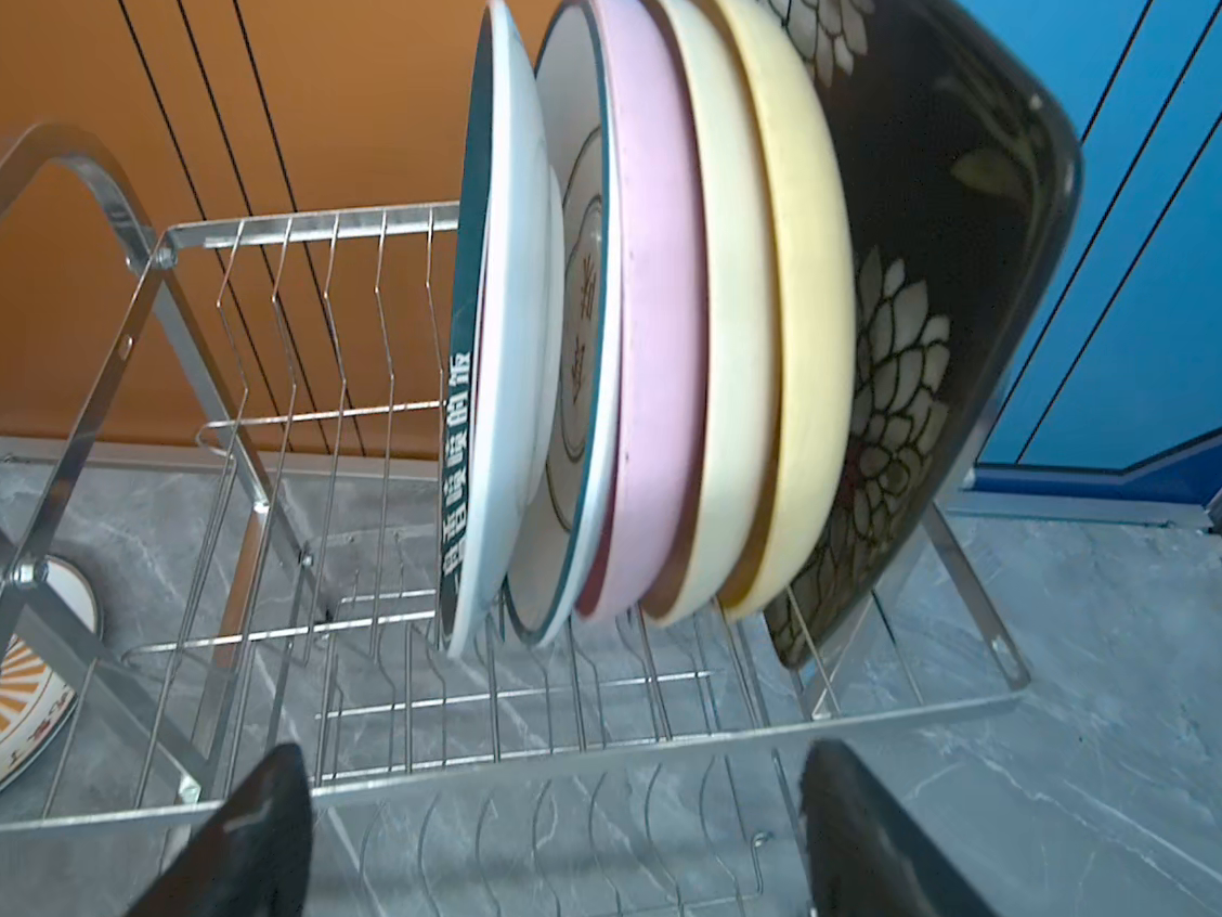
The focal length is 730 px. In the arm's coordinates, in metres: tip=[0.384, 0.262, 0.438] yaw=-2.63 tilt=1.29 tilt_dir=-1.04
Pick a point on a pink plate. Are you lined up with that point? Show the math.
Pink plate: pixel (654, 293)
Going straight down, the gripper lands: below the image
Error right in the image ≈ 0.023 m
Error up in the image ≈ 0.092 m
Image right, in the arm's axes = (cos(yaw), sin(yaw)) = (cos(-2.63), sin(-2.63)) = (-0.872, -0.490)
Image up, in the arm's axes = (-sin(yaw), cos(yaw)) = (0.490, -0.872)
Move = error right · image right + error up · image up = 0.023 · (-0.872, -0.490) + 0.092 · (0.490, -0.872) = (0.025, -0.091) m
Target = tip + move = (0.384, 0.262) + (0.025, -0.091) = (0.409, 0.171) m
Length of the move = √(0.025² + (-0.091)²) = 0.094 m
Lined up (within 0.02 m)? 0.094 ≥ 0.02, so no
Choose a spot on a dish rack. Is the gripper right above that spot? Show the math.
Dish rack: pixel (328, 220)
Going straight down, the gripper lands: below the image
Error right in the image ≈ -0.114 m
Error up in the image ≈ 0.279 m
Image right, in the arm's axes = (cos(yaw), sin(yaw)) = (cos(-2.63), sin(-2.63)) = (-0.872, -0.490)
Image up, in the arm's axes = (-sin(yaw), cos(yaw)) = (0.490, -0.872)
Move = error right · image right + error up · image up = -0.114 · (-0.872, -0.490) + 0.279 · (0.490, -0.872) = (0.236, -0.187) m
Target = tip + move = (0.384, 0.262) + (0.236, -0.187) = (0.620, 0.075) m
Length of the move = √(0.236² + (-0.187)²) = 0.301 m
Lined up (within 0.02 m)? 0.301 ≥ 0.02, so no
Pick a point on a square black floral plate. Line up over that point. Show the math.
Square black floral plate: pixel (937, 237)
Going straight down, the gripper lands: below the image
Error right in the image ≈ 0.102 m
Error up in the image ≈ 0.127 m
Image right, in the arm's axes = (cos(yaw), sin(yaw)) = (cos(-2.63), sin(-2.63)) = (-0.872, -0.490)
Image up, in the arm's axes = (-sin(yaw), cos(yaw)) = (0.490, -0.872)
Move = error right · image right + error up · image up = 0.102 · (-0.872, -0.490) + 0.127 · (0.490, -0.872) = (-0.027, -0.161) m
Target = tip + move = (0.384, 0.262) + (-0.027, -0.161) = (0.357, 0.101) m
Length of the move = √((-0.027)² + (-0.161)²) = 0.163 m
Lined up before moving (within 0.02 m)? 0.163 ≥ 0.02, so no
